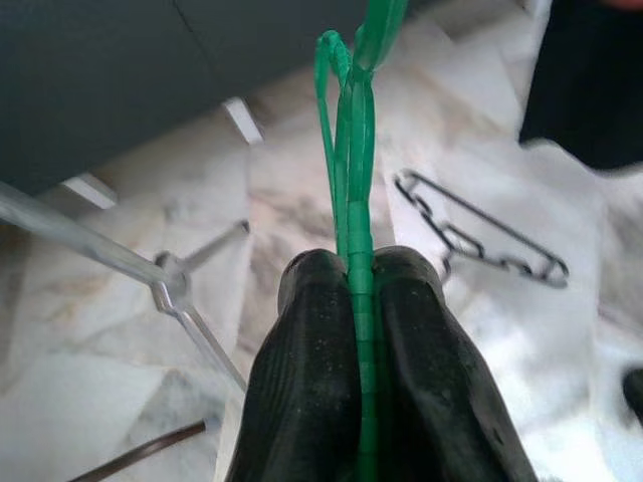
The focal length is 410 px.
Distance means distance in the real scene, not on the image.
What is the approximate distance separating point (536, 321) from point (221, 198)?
686 mm

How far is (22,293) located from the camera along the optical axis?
0.947 m

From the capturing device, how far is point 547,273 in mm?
723

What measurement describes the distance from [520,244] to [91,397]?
2.956 ft

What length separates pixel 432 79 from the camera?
91.9 cm

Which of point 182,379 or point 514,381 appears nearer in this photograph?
point 514,381

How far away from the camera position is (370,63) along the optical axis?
7.8 centimetres

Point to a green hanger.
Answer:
(352, 151)

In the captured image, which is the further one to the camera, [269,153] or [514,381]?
[269,153]

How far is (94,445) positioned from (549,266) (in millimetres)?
929

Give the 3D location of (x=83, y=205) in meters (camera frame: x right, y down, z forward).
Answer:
(-0.607, -0.087, 1.010)

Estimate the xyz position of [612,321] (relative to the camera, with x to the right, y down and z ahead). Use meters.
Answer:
(0.475, 0.136, 0.676)

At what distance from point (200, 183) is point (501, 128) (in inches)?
26.74

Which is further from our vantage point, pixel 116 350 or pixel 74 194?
pixel 74 194

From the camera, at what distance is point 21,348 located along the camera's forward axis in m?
0.895

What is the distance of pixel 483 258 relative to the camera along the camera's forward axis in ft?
2.477

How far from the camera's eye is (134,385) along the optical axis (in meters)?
0.821

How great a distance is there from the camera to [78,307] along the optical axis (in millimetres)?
903
